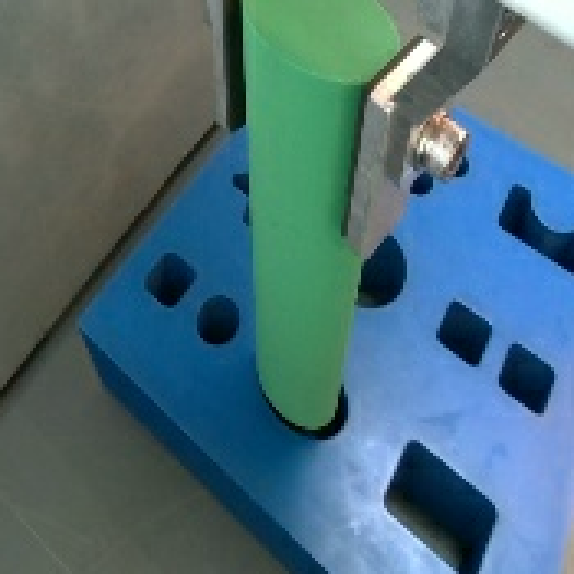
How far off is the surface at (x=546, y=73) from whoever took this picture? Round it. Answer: 43 cm
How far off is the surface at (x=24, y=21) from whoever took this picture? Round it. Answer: 30 cm
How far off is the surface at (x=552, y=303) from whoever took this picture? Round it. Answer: 27 cm
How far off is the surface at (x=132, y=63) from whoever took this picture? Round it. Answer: 34 cm
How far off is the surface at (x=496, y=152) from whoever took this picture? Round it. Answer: 32 cm
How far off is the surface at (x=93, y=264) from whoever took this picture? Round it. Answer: 32 cm
